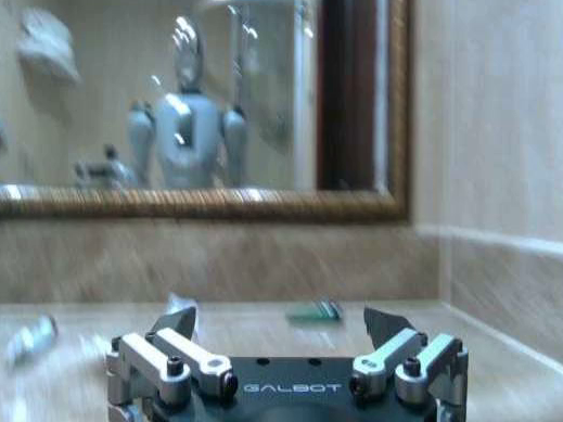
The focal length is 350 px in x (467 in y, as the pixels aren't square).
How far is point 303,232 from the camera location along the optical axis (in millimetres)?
654

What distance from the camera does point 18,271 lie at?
0.58 m

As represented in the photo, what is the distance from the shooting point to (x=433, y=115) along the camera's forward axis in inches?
26.52

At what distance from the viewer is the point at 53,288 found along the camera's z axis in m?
0.59

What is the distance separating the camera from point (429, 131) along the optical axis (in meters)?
0.68

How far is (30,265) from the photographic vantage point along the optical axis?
582 mm

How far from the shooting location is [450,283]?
70.4cm

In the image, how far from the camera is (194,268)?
2.022 ft

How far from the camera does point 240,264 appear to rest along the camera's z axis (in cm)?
63.1
